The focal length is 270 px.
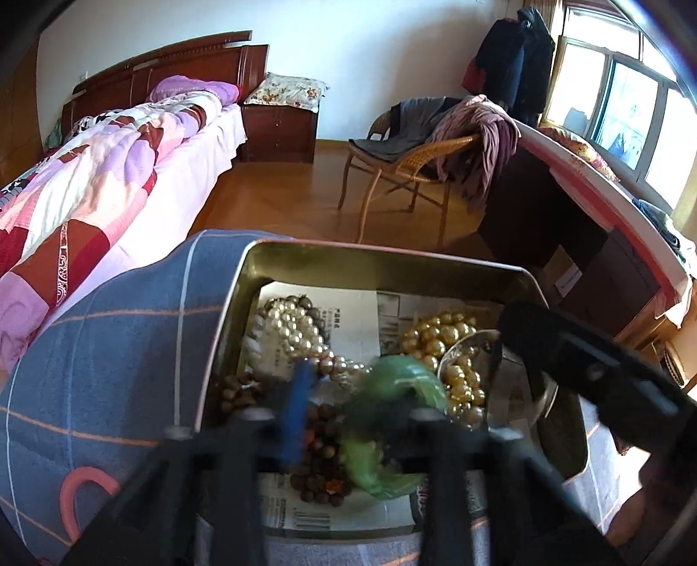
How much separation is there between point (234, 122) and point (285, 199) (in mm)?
624

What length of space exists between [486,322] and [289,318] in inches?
5.62

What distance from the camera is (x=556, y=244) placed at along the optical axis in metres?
1.193

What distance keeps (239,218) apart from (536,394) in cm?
133.6

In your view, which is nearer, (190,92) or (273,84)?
(190,92)

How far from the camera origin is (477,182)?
0.769 meters

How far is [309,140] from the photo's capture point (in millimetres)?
1582

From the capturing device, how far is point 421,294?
0.617ft

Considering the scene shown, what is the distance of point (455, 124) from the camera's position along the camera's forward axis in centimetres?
71.1

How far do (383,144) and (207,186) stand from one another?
0.797 meters

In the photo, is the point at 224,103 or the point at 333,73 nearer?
the point at 224,103

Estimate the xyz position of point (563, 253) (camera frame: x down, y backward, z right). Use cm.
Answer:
(-26.4, -119.6, 137.2)

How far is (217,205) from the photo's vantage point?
4.173 feet

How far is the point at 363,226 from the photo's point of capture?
1.030 m

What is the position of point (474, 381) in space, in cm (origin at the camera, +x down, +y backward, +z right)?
(4.6, -12.8, 7.3)

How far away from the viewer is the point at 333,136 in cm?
190.9

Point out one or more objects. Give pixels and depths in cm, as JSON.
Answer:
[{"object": "tin", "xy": [384, 265], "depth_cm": 16.6}]

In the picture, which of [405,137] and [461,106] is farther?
[405,137]
